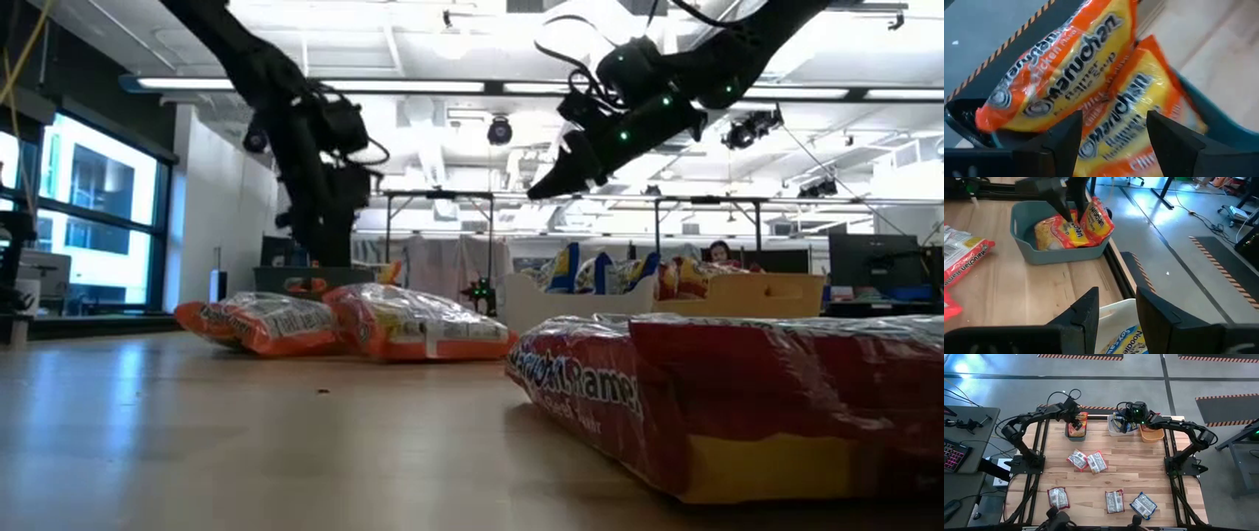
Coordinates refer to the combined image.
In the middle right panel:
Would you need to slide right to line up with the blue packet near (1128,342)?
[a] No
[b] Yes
b
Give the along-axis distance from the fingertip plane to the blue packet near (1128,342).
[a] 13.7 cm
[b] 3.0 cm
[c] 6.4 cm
c
